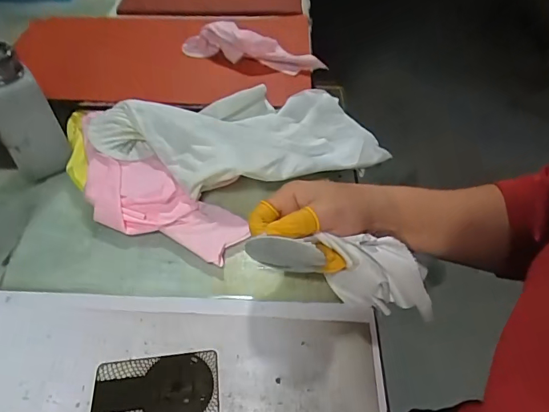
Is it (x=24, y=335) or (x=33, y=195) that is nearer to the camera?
(x=24, y=335)

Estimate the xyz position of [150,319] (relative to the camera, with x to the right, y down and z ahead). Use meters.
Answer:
(-0.098, 0.090, 0.335)

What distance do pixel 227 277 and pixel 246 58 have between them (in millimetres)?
300

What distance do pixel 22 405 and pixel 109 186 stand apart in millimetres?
196

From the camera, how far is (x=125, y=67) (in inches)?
22.17

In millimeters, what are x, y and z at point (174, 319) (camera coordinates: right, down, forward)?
(-79, 90, 336)

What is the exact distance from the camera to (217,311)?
1.116ft

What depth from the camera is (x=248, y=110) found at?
0.47 meters

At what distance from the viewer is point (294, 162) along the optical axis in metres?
0.43

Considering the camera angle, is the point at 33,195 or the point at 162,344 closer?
the point at 162,344

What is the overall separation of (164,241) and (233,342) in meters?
0.12

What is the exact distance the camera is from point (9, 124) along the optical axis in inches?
15.56

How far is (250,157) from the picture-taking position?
0.42 metres

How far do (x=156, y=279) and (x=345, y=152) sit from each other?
23.8 cm

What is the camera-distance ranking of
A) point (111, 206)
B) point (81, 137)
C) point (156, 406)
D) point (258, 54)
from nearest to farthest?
point (156, 406)
point (111, 206)
point (81, 137)
point (258, 54)

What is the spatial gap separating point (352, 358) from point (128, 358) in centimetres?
16.6

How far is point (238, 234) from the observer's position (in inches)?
15.41

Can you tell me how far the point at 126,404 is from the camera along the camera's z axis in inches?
11.51

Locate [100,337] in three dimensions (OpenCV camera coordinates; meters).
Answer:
(-0.133, 0.101, 0.326)

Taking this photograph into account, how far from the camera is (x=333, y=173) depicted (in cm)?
44.5

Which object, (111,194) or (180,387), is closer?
(180,387)

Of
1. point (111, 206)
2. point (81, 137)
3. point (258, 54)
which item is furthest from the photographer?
point (258, 54)

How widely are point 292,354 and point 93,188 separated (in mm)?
250
